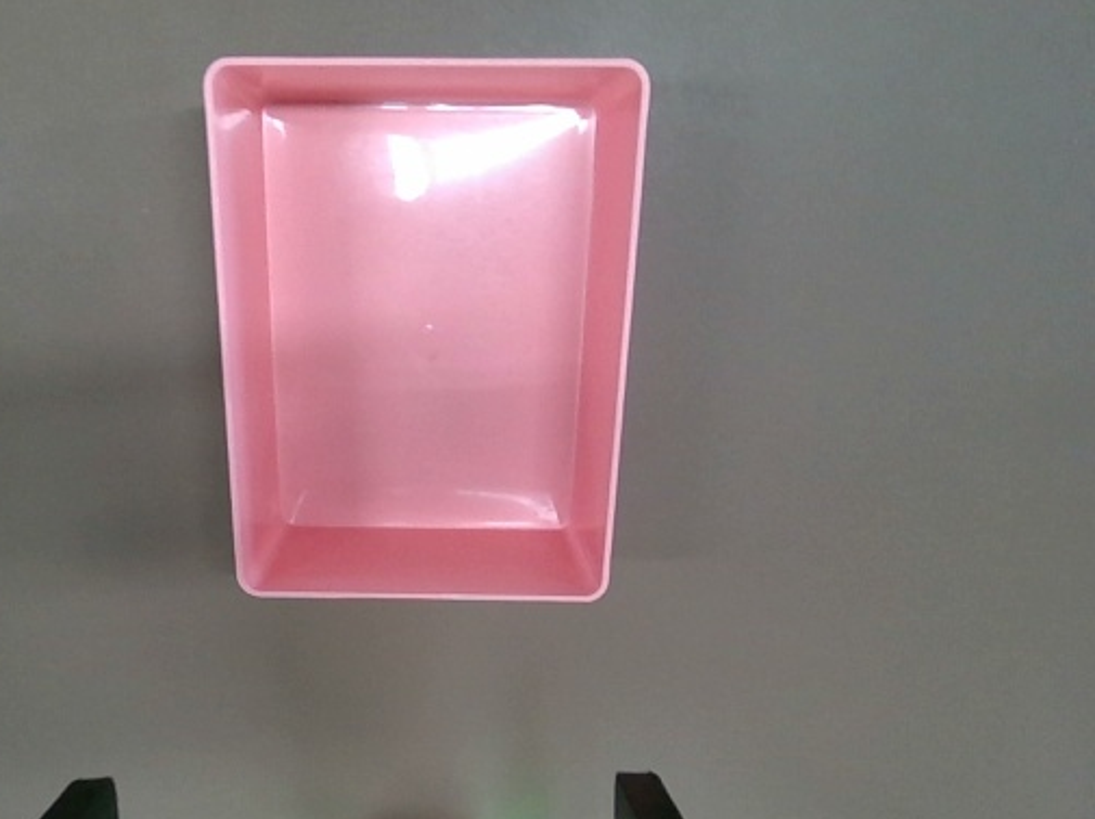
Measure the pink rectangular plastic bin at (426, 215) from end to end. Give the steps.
Real span ≈ 32.3 cm
Edge pixels: (421, 595), (426, 60)
Apparent span = √((426 − 421)² + (595 − 60)²) = 535 px
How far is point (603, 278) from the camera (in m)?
0.53
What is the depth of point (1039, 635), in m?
0.66
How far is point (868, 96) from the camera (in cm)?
53.4
